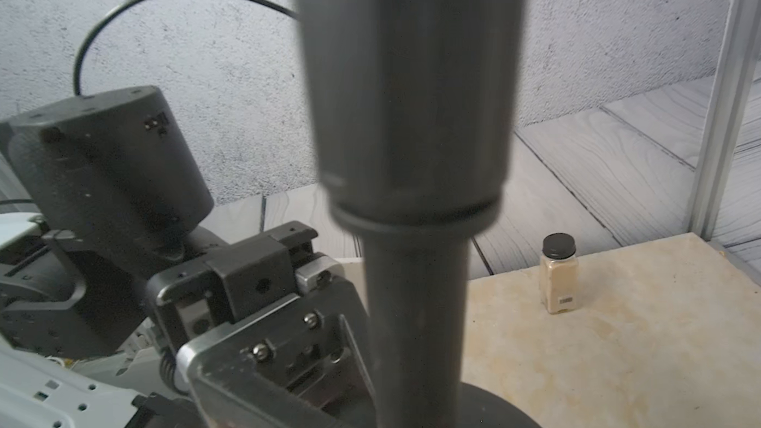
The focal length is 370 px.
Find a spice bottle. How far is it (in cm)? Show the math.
Pixel: (560, 292)
Endpoints: (558, 233), (559, 312)
Apparent size = √((559 − 558)² + (312 − 233)²) = 79 px
True size ≈ 11.2 cm
Depth = focal length × true size / apparent size = 370 × 11.2 / 79 = 52.5 cm
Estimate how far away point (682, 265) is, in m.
0.568
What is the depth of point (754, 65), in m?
0.488
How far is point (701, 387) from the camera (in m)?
0.417
